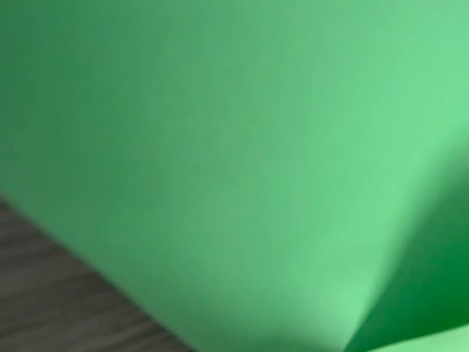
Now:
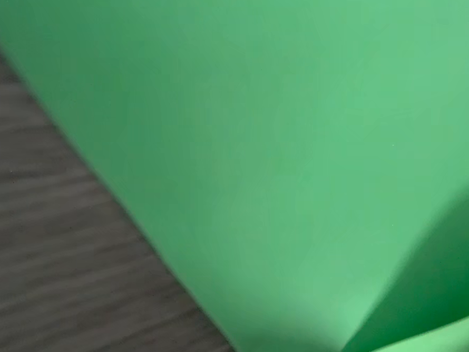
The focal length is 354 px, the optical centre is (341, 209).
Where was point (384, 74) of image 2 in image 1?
[432, 15]
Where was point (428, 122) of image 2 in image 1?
[461, 78]
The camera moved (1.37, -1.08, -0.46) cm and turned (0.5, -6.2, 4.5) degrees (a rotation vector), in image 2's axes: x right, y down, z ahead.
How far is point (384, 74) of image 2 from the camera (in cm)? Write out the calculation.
Match in image 1: (432, 15)
Lens distortion: small, but non-square pixels can throw off triangulation
Depth ≈ 7.2 cm
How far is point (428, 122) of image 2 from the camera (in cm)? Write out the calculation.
Match in image 1: (461, 78)
Lens distortion: small, but non-square pixels can throw off triangulation
Depth ≈ 8.3 cm
